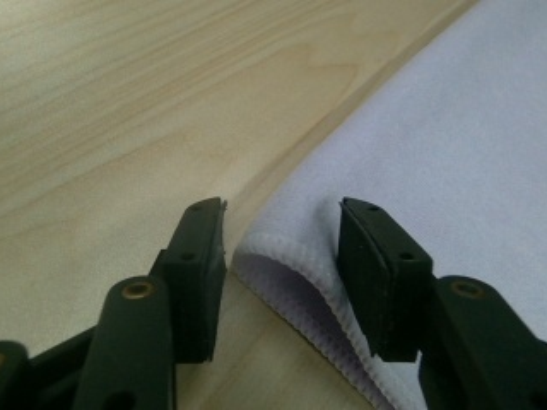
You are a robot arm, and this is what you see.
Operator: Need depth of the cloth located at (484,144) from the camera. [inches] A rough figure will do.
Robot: 7 in
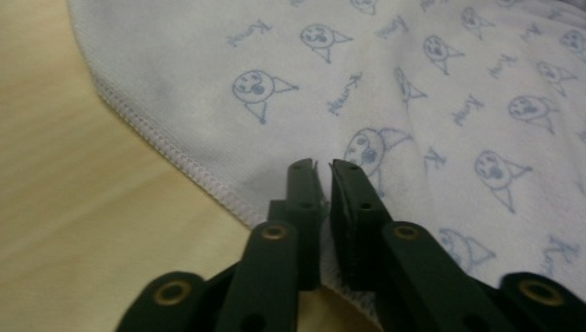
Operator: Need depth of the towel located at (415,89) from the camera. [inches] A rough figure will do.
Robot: 6 in
